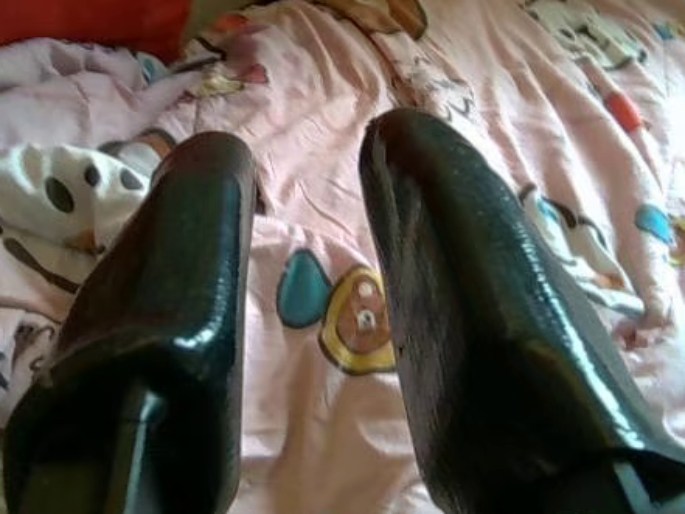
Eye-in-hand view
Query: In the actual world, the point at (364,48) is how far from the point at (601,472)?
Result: 0.722 m
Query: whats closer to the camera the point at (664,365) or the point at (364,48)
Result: The point at (664,365)
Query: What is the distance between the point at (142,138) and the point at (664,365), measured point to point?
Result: 0.480 m
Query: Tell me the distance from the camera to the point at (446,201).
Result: 0.076 m
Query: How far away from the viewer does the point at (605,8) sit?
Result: 0.987 m
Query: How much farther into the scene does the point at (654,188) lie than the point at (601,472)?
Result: 0.604 m
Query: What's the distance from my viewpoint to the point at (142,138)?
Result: 0.557 m
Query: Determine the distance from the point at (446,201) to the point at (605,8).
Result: 1.068 m
